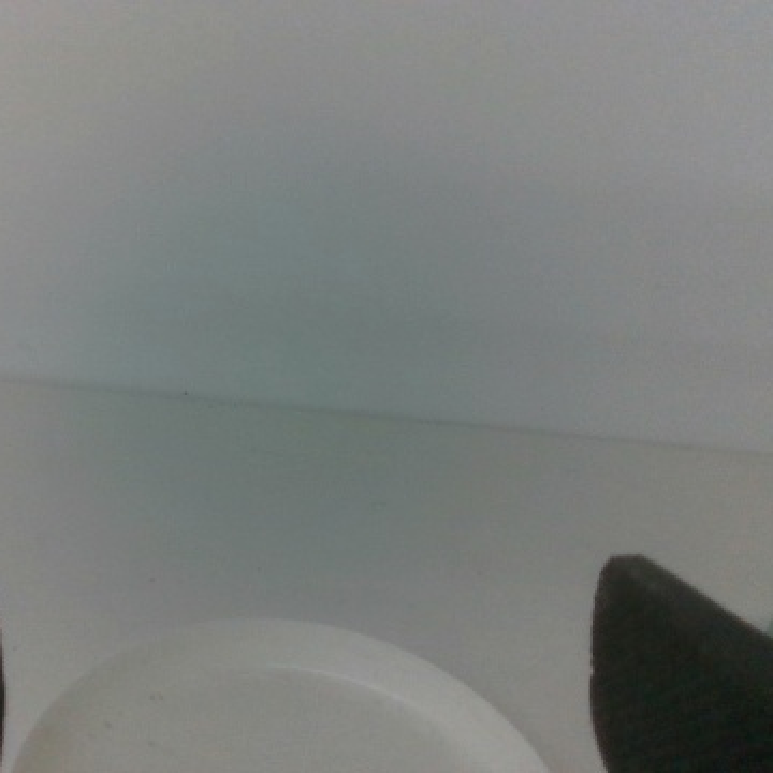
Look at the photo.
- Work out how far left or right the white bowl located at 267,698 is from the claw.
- left: 3 mm
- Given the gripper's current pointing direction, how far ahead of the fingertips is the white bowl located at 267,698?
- about 225 mm
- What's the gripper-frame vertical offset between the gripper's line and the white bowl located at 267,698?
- down: 189 mm
